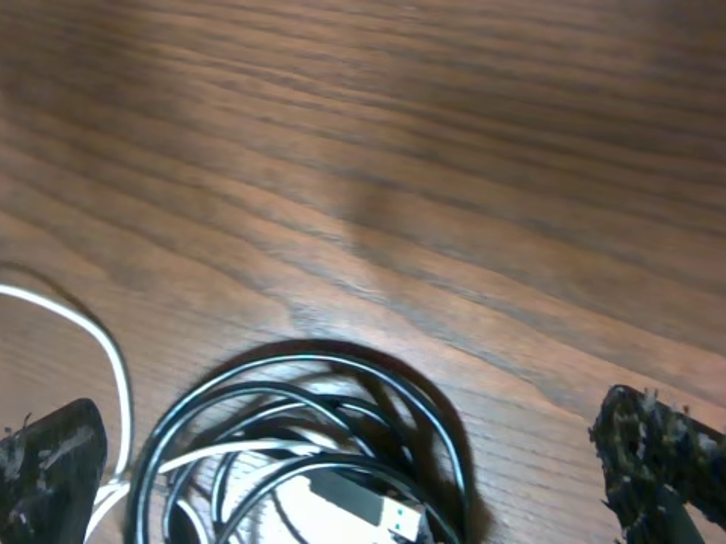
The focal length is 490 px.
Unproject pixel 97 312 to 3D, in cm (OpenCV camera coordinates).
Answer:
(-11.2, 1.7, 20.1)

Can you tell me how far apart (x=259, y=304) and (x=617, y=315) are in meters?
0.125

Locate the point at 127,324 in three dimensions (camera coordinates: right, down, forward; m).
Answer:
(-0.098, 0.022, 0.198)

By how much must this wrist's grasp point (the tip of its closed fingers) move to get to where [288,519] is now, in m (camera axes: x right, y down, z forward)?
(-0.024, 0.062, 0.094)

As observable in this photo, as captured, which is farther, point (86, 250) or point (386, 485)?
point (86, 250)

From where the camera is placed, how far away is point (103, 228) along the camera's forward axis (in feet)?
0.650

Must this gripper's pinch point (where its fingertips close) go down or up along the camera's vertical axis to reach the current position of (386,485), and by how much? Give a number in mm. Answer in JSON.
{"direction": "down", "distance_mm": 37}

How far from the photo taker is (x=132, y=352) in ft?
0.651

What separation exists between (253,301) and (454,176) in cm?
8.8

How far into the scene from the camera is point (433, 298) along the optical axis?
0.573 ft

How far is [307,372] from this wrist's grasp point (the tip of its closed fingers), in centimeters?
9.1

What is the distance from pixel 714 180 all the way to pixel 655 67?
40 mm

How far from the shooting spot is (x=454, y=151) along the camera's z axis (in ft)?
0.561

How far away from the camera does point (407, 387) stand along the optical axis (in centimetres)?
17.0

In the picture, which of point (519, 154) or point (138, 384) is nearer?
point (519, 154)

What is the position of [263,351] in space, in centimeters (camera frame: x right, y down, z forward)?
(-3.8, 3.1, 18.8)

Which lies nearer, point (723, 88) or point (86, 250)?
point (723, 88)

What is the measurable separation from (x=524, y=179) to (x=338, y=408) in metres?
0.103

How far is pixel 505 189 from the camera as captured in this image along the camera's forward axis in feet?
0.552

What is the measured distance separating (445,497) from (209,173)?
0.490ft

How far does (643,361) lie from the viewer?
0.163 metres

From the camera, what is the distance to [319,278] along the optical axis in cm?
18.2

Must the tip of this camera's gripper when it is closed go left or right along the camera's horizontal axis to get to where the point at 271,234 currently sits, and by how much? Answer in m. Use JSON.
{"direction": "left", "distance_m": 0.030}

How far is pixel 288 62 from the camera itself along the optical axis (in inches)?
7.10

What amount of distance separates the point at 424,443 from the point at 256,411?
0.207 ft
